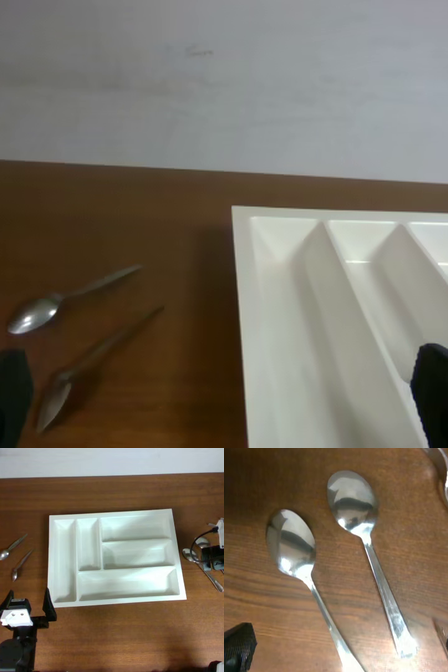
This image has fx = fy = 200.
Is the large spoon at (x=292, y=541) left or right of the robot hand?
Left, as far as I can tell.

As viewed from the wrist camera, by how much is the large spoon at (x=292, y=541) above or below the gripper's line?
Shift 0.9 cm up to line up.

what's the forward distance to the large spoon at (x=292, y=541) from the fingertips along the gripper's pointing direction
10.4 cm forward.

